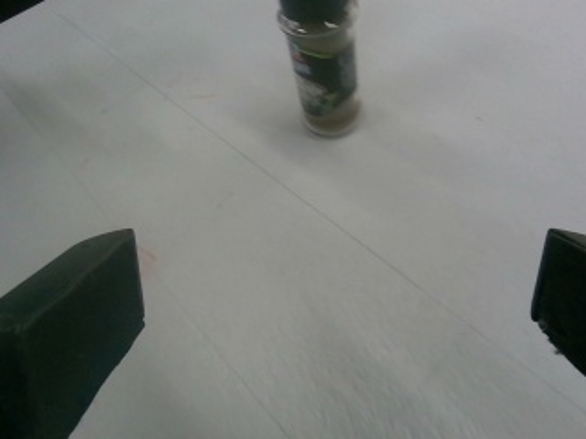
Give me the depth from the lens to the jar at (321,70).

22 cm.

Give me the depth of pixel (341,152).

25 cm.

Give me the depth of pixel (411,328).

19 cm.

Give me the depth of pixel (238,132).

28 cm.

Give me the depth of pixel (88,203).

27 cm.

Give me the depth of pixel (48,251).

25 cm.

